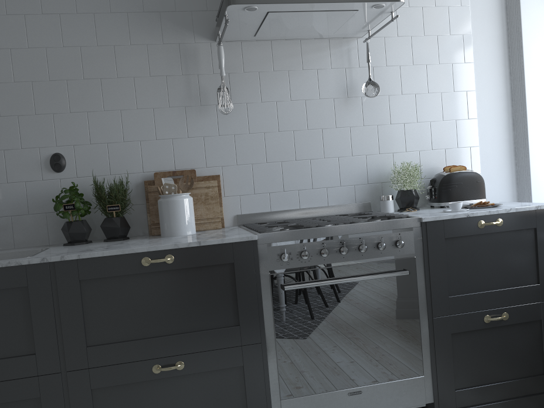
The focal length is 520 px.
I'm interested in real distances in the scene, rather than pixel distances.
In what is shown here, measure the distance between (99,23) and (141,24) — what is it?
21 centimetres

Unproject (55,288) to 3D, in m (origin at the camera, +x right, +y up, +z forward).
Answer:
(-0.87, -0.34, 2.10)

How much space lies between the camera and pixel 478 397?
8.16 ft

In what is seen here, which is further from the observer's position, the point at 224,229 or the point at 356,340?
the point at 224,229

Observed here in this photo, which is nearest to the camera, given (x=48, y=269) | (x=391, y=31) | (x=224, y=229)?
(x=48, y=269)

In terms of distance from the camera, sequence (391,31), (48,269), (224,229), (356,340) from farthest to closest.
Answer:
(391,31) → (224,229) → (356,340) → (48,269)

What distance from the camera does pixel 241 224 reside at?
2.84 m

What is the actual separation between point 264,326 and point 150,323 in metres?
0.49

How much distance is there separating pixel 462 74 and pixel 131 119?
6.36ft

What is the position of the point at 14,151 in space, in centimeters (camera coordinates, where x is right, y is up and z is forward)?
(-130, 26, 263)

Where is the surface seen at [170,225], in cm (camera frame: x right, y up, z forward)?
(-50, -10, 253)

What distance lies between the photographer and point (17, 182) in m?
2.64

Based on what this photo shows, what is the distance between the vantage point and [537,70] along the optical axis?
10.2ft

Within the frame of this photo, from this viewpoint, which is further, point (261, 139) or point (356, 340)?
point (261, 139)

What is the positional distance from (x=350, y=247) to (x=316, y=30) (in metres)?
1.18

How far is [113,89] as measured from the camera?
8.91 feet

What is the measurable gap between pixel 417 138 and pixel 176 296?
171cm

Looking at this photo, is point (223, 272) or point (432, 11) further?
point (432, 11)

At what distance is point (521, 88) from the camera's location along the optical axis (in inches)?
123

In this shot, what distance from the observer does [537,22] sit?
10.2 ft

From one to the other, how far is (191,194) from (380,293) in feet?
3.56

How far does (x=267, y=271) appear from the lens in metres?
2.28

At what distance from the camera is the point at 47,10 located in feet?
8.68
